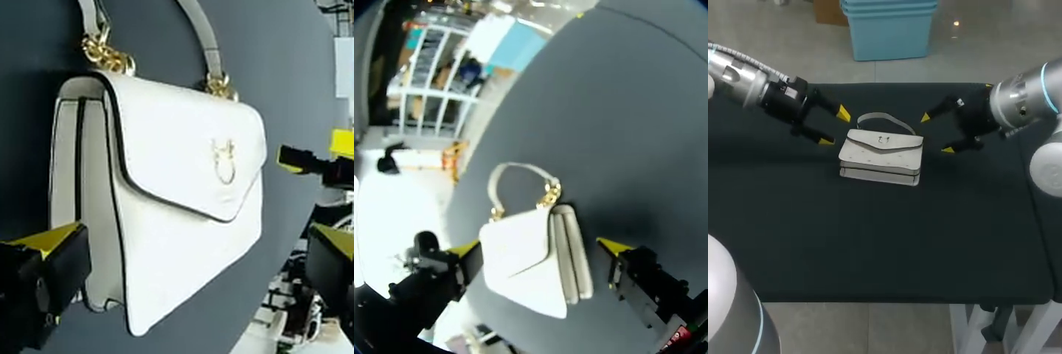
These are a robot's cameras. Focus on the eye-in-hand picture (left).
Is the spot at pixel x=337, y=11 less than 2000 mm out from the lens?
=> nope
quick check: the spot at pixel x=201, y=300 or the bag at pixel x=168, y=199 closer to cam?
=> The bag at pixel x=168, y=199 sits closer.
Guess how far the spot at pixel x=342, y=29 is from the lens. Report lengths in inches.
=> Estimated at 175.9 in.
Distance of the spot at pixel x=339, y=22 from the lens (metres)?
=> Around 4.452 m.
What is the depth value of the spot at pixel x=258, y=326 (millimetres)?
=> Approximately 2880 mm.
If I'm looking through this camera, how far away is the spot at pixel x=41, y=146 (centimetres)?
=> I'd say 16.3 cm.
